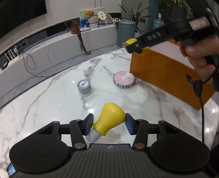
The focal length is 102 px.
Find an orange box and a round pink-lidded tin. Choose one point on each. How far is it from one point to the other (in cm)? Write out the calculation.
Orange box: pixel (164, 71), depth ≈ 26.1 cm
Round pink-lidded tin: pixel (124, 79), depth ≈ 32.1 cm
Gap in the image plane ≈ 11.3 cm
Depth gap = 32.1 - 26.1 = 6.0 cm
Total distance = sqrt(gap in the image plane^2 + depth gap^2) = sqrt(11.3^2 + 6.0^2) = 12.8 cm
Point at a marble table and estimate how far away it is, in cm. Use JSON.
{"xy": [47, 104], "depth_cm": 28.0}
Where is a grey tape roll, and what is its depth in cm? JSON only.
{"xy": [84, 86], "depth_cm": 27.8}
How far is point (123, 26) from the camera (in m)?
1.128
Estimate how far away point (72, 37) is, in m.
1.057
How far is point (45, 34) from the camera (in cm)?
103.1
